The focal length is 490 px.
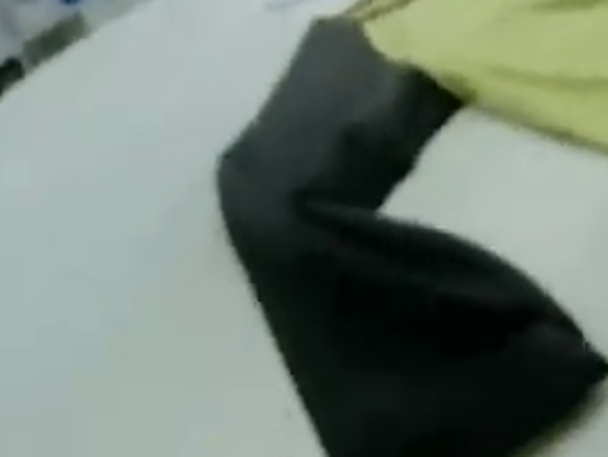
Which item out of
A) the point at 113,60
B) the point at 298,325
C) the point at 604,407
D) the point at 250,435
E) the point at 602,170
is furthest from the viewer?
the point at 113,60

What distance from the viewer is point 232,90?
37.2 cm

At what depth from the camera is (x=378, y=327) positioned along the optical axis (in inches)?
6.28

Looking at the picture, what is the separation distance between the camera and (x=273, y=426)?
0.152 metres

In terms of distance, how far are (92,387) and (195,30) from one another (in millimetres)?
497

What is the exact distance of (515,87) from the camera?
25.3 centimetres

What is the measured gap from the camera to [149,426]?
0.166 metres

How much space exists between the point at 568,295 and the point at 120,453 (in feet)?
0.579

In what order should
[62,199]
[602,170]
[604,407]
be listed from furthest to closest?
[62,199] > [602,170] > [604,407]

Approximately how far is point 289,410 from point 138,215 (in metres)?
0.168

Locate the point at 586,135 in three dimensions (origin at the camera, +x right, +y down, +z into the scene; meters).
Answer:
(0.139, -0.053, 0.213)

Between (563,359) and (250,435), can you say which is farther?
(250,435)

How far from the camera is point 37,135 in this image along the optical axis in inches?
19.15

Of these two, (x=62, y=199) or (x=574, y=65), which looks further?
(x=62, y=199)

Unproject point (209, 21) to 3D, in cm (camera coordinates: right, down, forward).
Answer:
(-12.0, -27.3, 58.5)

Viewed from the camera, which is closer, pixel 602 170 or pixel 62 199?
pixel 602 170

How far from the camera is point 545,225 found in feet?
0.599

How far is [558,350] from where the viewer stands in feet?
0.425

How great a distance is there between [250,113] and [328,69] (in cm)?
6.6

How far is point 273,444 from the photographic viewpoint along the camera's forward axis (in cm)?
14.7

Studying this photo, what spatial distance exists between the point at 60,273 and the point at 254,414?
0.558 ft

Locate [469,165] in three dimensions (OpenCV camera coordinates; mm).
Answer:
(78, -32, 223)
